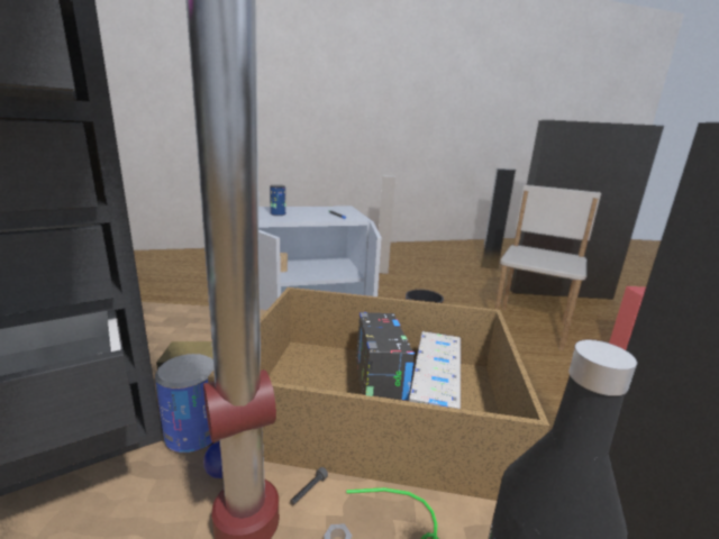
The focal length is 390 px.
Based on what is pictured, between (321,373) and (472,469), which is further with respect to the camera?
(321,373)

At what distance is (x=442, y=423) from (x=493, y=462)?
0.078m

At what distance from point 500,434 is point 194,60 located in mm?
454

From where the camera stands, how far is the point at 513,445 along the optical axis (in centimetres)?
44.1

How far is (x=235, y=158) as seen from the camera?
25.9 cm

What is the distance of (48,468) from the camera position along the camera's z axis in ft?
1.489

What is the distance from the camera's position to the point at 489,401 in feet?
2.109

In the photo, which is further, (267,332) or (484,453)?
(267,332)

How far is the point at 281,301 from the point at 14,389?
16.06 inches

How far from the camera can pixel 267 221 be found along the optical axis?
1.514 metres

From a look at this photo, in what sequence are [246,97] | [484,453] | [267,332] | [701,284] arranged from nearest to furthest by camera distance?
[246,97], [484,453], [267,332], [701,284]

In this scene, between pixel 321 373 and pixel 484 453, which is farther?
pixel 321 373

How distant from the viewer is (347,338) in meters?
0.766

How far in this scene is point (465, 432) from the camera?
0.446 m

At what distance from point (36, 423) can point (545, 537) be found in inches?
16.39

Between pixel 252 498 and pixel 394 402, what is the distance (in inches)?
6.98

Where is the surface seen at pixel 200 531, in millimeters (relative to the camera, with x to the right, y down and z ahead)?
(-171, 282, 418)

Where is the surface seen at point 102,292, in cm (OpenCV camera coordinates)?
(-28.2, 2.5, 42.8)

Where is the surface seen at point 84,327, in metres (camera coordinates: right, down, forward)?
(-0.378, 0.080, 0.535)

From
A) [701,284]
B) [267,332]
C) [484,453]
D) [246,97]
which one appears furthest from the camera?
[701,284]

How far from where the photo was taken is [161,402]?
0.494m

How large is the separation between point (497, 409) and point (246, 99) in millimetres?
582

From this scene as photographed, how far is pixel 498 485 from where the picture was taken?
1.520 feet
